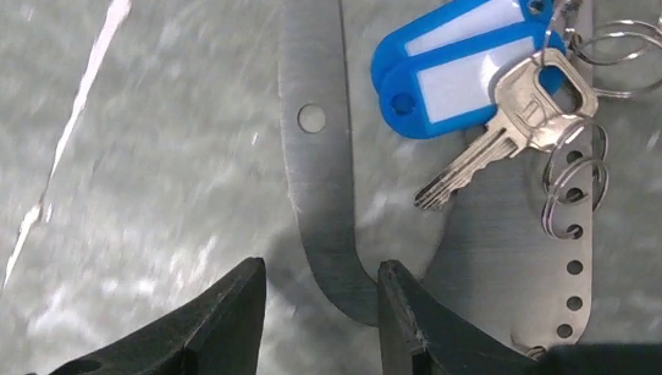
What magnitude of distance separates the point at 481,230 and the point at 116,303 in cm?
11.2

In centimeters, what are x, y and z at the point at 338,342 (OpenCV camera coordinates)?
(0.2, 4.6, 15.6)

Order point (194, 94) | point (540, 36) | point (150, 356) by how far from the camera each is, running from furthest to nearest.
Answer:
1. point (194, 94)
2. point (540, 36)
3. point (150, 356)

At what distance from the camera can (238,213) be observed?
15.5 cm

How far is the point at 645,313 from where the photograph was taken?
0.473 feet

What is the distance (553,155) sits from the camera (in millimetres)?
137

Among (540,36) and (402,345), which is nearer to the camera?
(402,345)

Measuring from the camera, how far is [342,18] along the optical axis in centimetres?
14.5

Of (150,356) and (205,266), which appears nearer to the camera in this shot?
(150,356)

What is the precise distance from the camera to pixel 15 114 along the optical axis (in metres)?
0.160

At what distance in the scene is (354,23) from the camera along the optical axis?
145mm

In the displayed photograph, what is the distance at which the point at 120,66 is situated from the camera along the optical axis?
15.4cm

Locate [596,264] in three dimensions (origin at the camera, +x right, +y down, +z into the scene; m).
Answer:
(0.074, 0.021, 0.144)

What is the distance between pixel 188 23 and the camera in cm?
15.0

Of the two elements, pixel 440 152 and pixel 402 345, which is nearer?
pixel 402 345

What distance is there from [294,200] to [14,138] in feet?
0.287

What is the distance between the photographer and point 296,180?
15.2 centimetres

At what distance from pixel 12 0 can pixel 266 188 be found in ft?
0.301

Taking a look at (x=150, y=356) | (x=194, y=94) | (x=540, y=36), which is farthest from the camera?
(x=194, y=94)

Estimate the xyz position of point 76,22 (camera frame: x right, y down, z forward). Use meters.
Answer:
(-0.073, -0.047, 0.154)

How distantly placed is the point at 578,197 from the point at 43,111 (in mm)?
155

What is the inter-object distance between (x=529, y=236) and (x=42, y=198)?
0.144m

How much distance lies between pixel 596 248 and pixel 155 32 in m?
0.137
